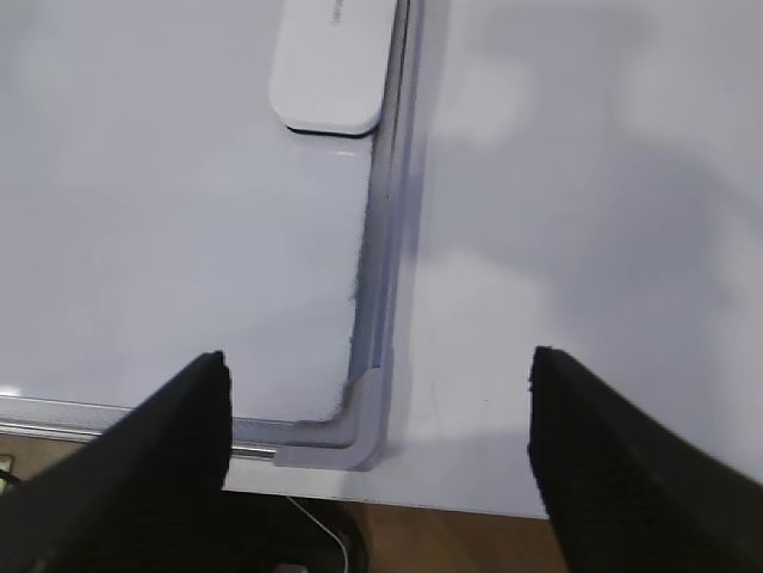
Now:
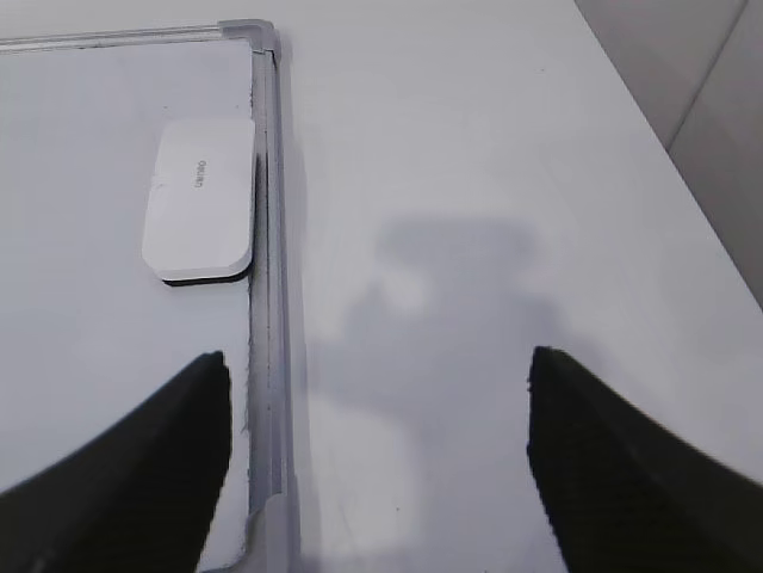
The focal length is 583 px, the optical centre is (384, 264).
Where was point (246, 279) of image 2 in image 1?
[370, 138]
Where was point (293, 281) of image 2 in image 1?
[418, 148]
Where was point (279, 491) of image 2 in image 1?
[377, 365]
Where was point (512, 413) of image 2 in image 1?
[619, 336]
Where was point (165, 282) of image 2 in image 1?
[289, 129]
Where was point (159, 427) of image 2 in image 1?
on the gripper
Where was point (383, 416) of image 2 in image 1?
[486, 311]
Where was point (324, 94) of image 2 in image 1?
out of view
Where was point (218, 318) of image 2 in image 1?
[338, 177]
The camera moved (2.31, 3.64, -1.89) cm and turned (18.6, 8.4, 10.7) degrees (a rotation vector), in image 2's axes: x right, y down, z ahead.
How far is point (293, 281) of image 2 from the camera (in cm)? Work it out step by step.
Match in image 1: (418, 148)
Lens distortion: small
Without the rotation = (418, 148) rotated by (-18.6, -8.4, -10.7) degrees = (328, 342)
Disparity in y = 342 - 281 = 61 px
Pixels from centre = 342 - 264 = 78 px
Depth = (focal length × move down - pixels from centre × move ahead) / disparity = (583 × 3.64 - 78 × (-1.89)) / 61 = (2122.12 - (-147.42)) / 61 = 2269.54 / 61 = 37.2 cm
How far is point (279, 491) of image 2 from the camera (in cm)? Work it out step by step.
Match in image 1: (377, 365)
Lens distortion: small
Without the rotation = (377, 365) rotated by (-18.6, -8.4, -10.7) degrees = (325, 589)
Disparity in y = 589 - 491 = 98 px
Pixels from centre = 589 - 264 = 325 px
Depth = (focal length × move down - pixels from centre × move ahead) / disparity = (583 × 3.64 - 325 × (-1.89)) / 98 = (2122.12 - (-614.25)) / 98 = 2736.37 / 98 = 27.9 cm
